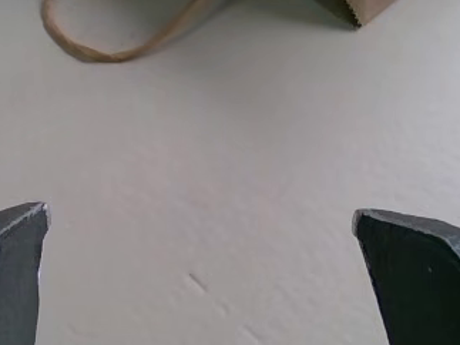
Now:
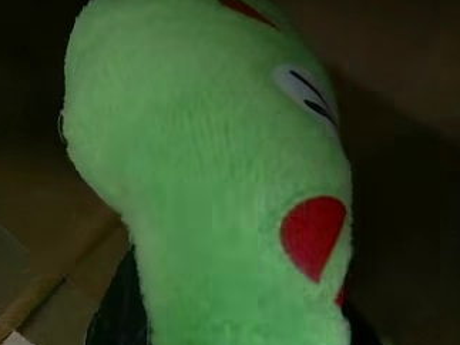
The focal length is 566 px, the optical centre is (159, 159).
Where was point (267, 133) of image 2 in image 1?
out of view
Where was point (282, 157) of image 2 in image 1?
out of view
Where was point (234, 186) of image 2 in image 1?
out of view
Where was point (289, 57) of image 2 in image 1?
out of view
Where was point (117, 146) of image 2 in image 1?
out of view
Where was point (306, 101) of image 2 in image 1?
out of view
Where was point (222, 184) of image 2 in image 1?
out of view
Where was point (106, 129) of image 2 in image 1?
out of view
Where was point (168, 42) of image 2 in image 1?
out of view
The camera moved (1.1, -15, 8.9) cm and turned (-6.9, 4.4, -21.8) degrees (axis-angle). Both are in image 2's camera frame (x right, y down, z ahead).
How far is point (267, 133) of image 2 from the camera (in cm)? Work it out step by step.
Match in image 1: out of view, so can't triangulate
Depth by eye ~ 6.4 cm
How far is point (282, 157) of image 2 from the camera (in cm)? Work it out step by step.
Match in image 1: out of view, so can't triangulate
Depth by eye ~ 6.2 cm
